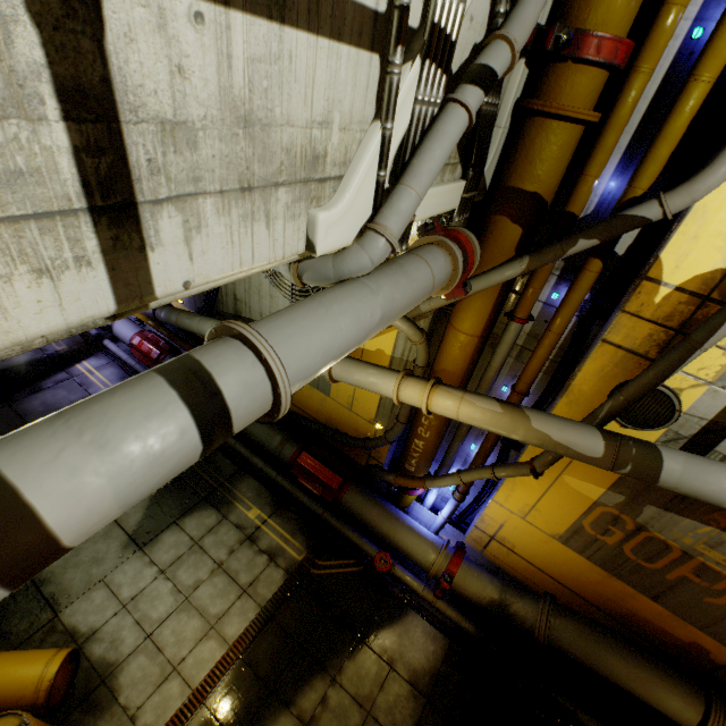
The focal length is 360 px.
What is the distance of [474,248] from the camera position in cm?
406

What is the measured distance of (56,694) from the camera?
539 centimetres

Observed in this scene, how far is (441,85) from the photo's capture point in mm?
2793

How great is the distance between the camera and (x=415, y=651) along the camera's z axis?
22.6 ft

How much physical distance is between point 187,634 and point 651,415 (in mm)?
8416

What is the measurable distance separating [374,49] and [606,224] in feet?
10.9

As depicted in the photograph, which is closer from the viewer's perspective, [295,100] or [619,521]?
[295,100]

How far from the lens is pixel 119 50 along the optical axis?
125 cm

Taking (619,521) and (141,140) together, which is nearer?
(141,140)

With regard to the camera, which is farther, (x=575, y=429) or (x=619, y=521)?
(x=619, y=521)

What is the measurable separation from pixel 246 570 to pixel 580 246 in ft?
26.9

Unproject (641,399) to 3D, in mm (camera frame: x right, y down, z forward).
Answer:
(3869, 512, 5043)

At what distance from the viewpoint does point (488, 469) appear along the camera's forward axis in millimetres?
6762

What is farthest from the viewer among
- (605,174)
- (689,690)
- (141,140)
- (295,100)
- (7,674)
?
(689,690)

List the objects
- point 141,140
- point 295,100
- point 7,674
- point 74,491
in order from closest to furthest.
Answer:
point 74,491 → point 141,140 → point 295,100 → point 7,674

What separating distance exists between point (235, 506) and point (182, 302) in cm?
631

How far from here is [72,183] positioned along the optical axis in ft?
4.32

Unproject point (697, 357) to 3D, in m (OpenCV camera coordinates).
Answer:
(4.17, -0.06, 4.53)

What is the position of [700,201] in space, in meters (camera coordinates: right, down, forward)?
(3.64, -1.74, 3.92)

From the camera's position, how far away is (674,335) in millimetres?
4559

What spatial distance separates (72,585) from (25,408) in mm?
5406

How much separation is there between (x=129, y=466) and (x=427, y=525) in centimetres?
858

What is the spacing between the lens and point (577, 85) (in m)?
3.90
